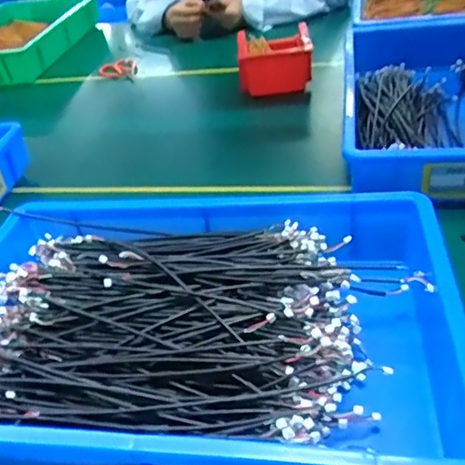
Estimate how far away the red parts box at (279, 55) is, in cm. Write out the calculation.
Edges: (237, 59), (311, 59)
Real span ≈ 14.5 cm
Span in the image = 311 − 237 = 74 px
Focal length ≈ 540 px
Distance = focal length × real span / span in the image = 540 × 14.5 / 74 = 105.8 cm
